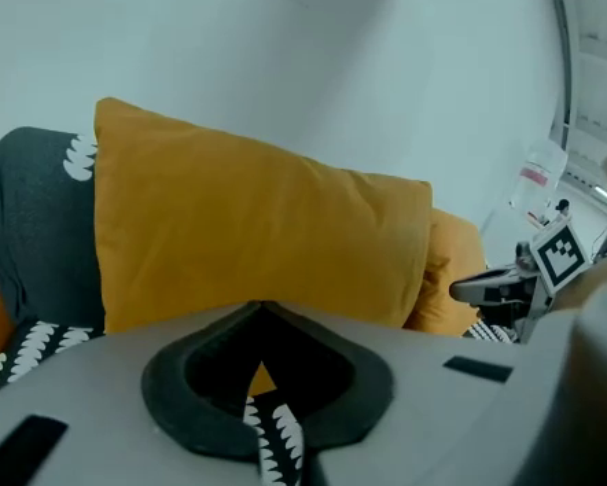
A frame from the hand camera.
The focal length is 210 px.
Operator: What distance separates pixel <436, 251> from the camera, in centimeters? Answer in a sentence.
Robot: The camera is 46.0cm from pixel <436, 251>.
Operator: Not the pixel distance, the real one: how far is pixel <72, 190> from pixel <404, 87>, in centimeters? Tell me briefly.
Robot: approx 63.9cm
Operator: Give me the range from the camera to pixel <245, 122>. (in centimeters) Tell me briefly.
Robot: Looks like 28.5cm.
